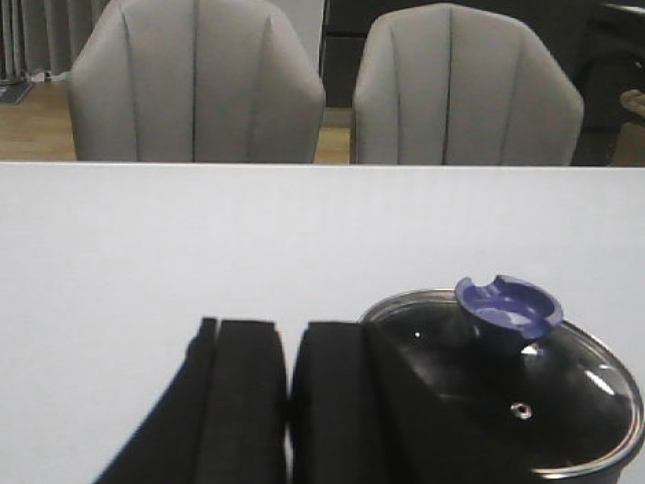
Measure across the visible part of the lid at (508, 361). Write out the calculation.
True size ≈ 16.6 cm
Edges: (415, 291), (632, 455)
Size in pixels = √((632 - 415)² + (455 - 291)²) = 272 px
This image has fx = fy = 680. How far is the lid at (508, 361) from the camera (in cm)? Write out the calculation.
Depth = focal length · true size / size in pixels = 680 · 16.6 / 272 = 41.5 cm
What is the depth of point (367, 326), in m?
0.11
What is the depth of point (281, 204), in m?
0.82
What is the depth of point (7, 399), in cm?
48.3
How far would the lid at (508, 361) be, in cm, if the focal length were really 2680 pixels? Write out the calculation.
Depth = focal length · true size / size in pixels = 2680 · 16.6 / 272 = 163.6 cm
